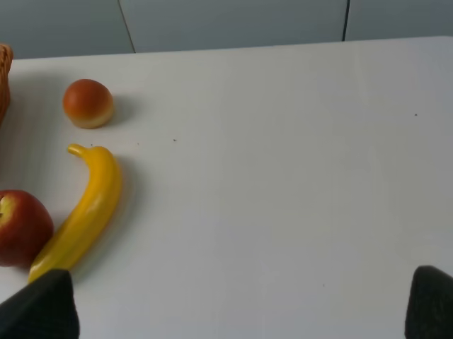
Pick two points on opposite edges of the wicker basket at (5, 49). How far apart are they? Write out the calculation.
True size ≈ 8.7 cm
Edge pixels: (6, 45), (6, 109)
Apparent size = 109 - 45 = 64 px
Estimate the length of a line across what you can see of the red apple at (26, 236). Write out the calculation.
True size ≈ 7.9 cm
Edge pixels: (26, 193), (26, 267)
Apparent size = 267 - 193 = 74 px
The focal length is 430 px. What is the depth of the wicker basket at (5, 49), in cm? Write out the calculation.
Depth = focal length · true size / apparent size = 430 · 8.7 / 64 = 58.5 cm
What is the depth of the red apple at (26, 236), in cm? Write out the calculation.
Depth = focal length · true size / apparent size = 430 · 7.9 / 74 = 45.9 cm
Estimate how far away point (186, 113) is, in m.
0.596
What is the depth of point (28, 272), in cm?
46.5
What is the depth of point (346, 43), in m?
0.660
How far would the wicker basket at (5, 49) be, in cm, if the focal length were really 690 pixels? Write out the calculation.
Depth = focal length · true size / apparent size = 690 · 8.7 / 64 = 93.8 cm
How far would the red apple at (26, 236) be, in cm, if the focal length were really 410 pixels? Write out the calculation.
Depth = focal length · true size / apparent size = 410 · 7.9 / 74 = 43.8 cm
